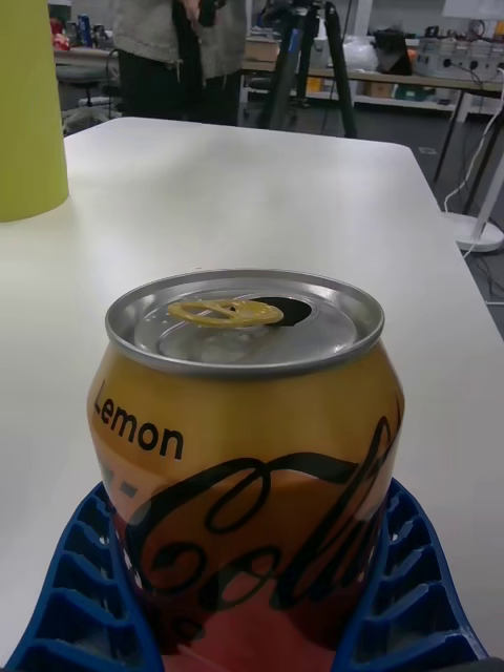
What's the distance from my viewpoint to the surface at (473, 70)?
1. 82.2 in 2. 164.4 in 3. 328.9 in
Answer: 1
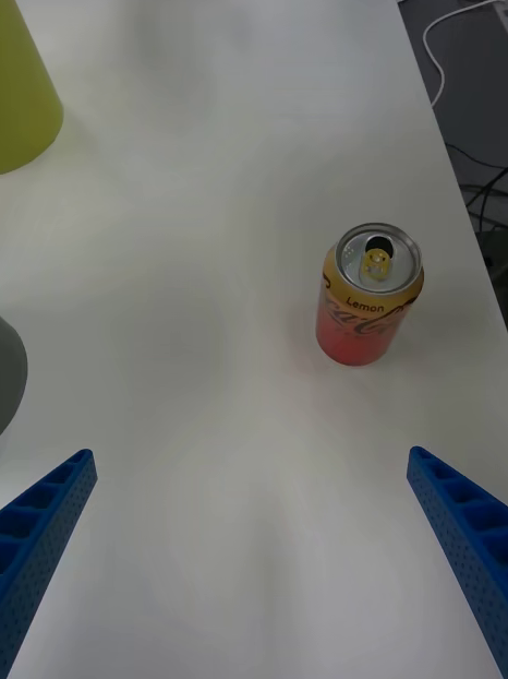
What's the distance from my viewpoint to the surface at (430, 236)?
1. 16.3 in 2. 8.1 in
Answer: 1
